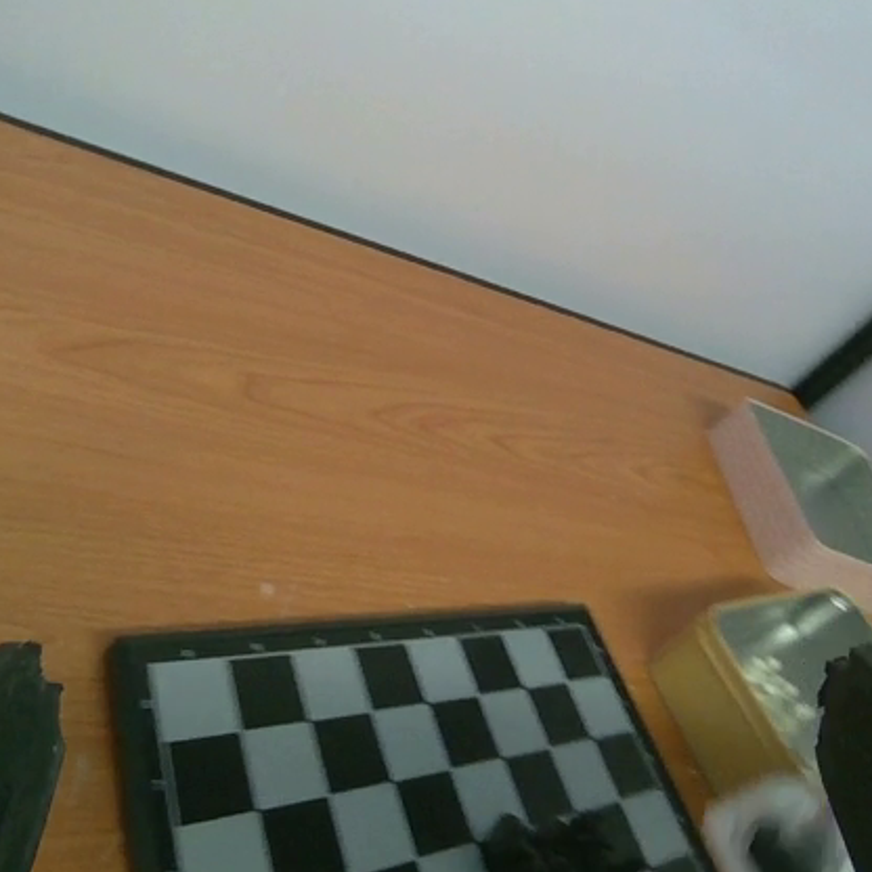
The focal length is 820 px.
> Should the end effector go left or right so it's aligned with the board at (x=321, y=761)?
Left, as far as I can tell.
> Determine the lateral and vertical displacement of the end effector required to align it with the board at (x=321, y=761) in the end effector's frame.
Move the gripper 0.048 meters to the left and 0.209 meters down.
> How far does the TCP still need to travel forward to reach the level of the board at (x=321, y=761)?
The board at (x=321, y=761): 0.174 meters.
